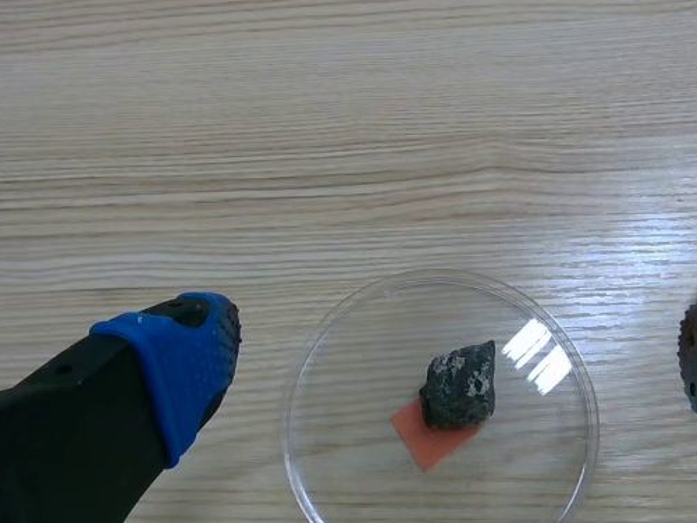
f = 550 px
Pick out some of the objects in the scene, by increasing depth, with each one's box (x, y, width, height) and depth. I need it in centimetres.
black rock: [420, 341, 75, 89]; 14.7 cm
red paper square: [391, 399, 88, 71]; 16.7 cm

